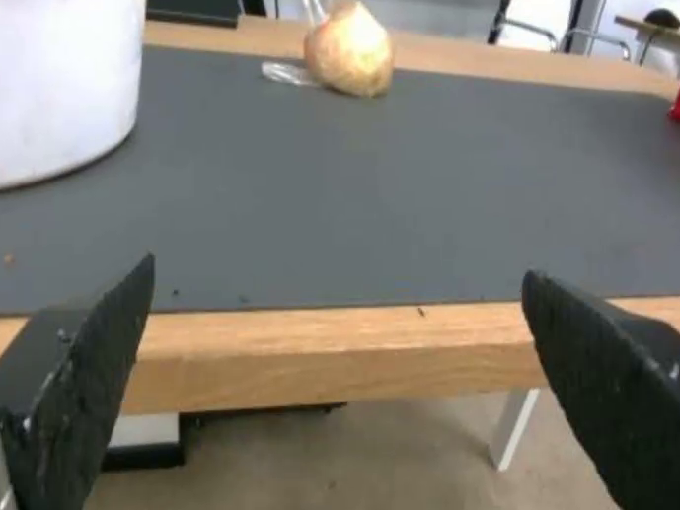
Guess how far the surface at x=611, y=456 is from the lens. (Unit: m) No need to be exact. Tell me briefly. -> Roughly 0.10 meters from the viewpoint.
For my depth test, please say which of the surface at x=425, y=49 and the surface at x=308, y=70 is the farther object. Answer in a sentence. -> My answer is the surface at x=425, y=49.
Between the surface at x=105, y=305 and the surface at x=322, y=369, which is further from where the shot was taken? Answer in a sentence. -> The surface at x=322, y=369 is deeper.
